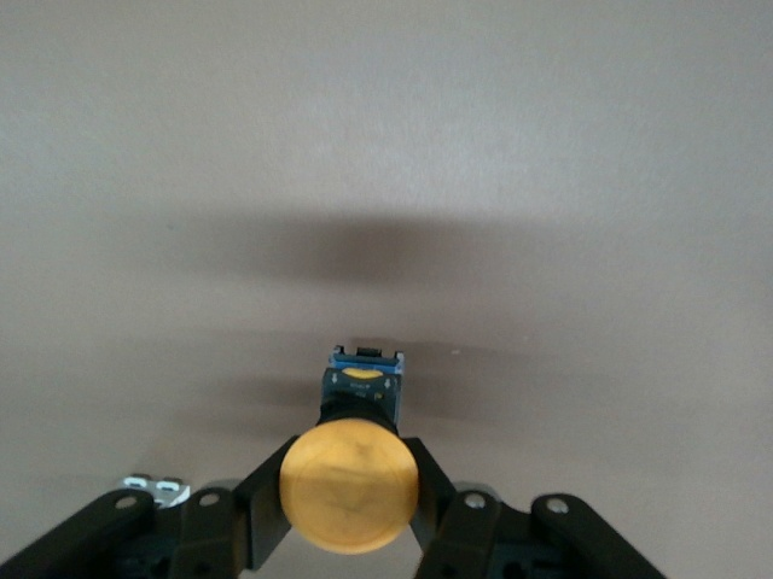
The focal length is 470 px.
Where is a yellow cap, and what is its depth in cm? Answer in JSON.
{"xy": [350, 475], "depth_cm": 12.6}
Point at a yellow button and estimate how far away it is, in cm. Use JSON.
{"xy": [364, 374], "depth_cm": 16.7}
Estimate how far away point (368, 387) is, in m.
0.167
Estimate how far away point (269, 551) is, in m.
0.121
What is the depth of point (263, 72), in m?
0.203
